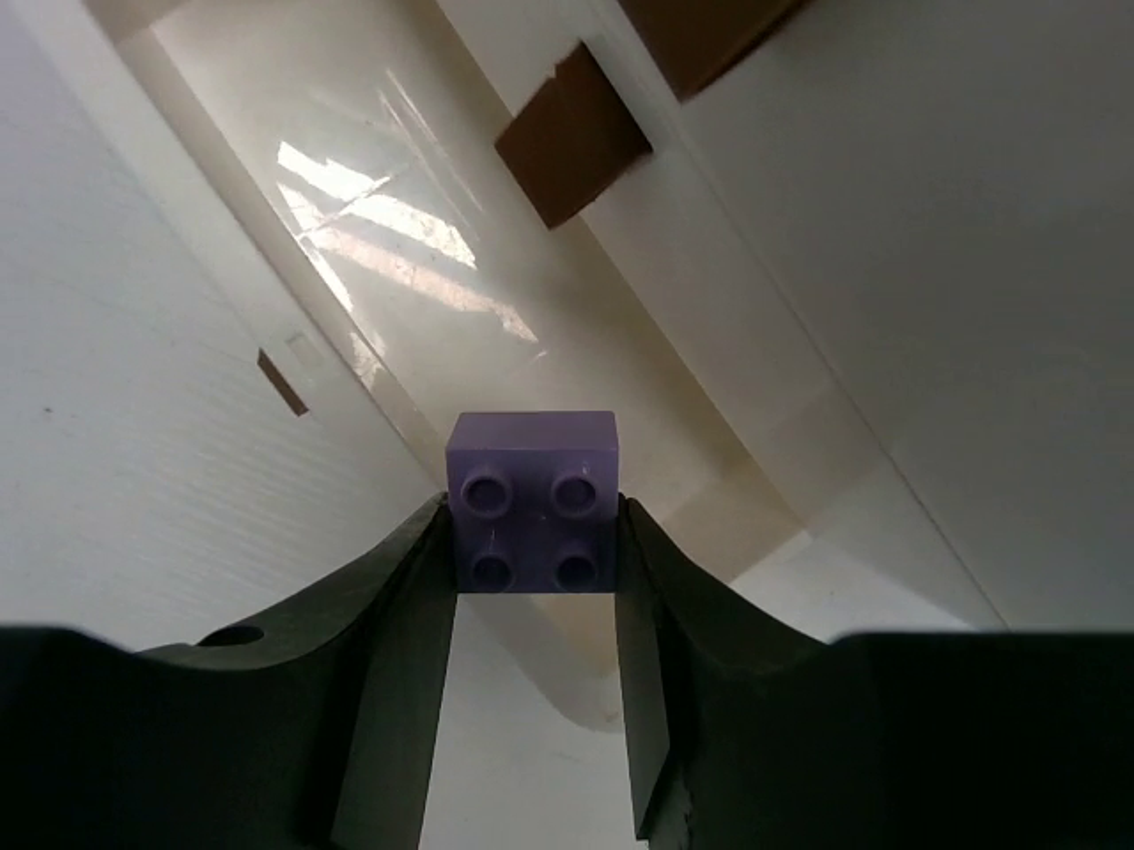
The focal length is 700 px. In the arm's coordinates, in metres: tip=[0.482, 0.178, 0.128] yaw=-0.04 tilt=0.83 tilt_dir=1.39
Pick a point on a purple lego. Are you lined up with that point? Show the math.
Purple lego: at (534, 477)
Going straight down, the gripper lands at: (538, 512)
Offset right in the image ≈ -0.003 m
Offset up in the image ≈ 0.010 m
Image right, in the arm's axes = (cos(yaw), sin(yaw)) = (cos(-0.04), sin(-0.04)) = (0.999, -0.040)
Image up, in the arm's axes = (-sin(yaw), cos(yaw)) = (0.040, 0.999)
Move = offset right * image right + offset up * image up = -0.003 * (0.999, -0.040) + 0.010 * (0.040, 0.999) = (-0.003, 0.010) m
New position = tip + move = (0.482, 0.178) + (-0.003, 0.010) = (0.479, 0.188) m
Distance to move = sqrt((-0.003)^2 + 0.010^2) = 0.010 m
Lined up (within 0.02 m)? 0.010 < 0.02, so yes
